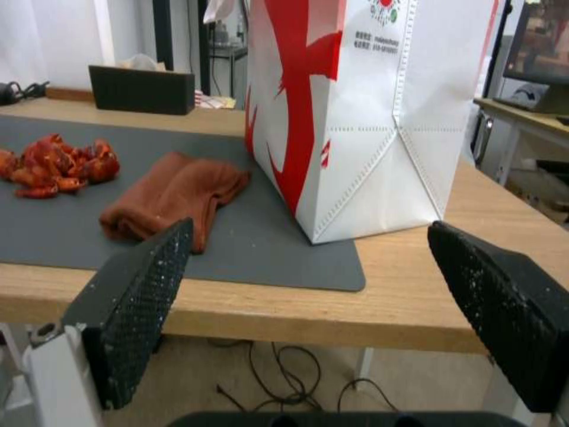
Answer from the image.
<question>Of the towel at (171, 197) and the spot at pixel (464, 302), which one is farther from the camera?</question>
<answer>The farther one is the towel at (171, 197).</answer>
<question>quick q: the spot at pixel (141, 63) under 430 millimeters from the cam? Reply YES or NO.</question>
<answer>NO.</answer>
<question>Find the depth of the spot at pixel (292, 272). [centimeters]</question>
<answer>Maybe 28.6 centimeters.</answer>
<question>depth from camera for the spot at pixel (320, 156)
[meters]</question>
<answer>0.291 meters.</answer>
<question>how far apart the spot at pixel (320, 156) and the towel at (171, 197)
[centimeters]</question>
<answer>About 16.7 centimeters, straight-line.</answer>
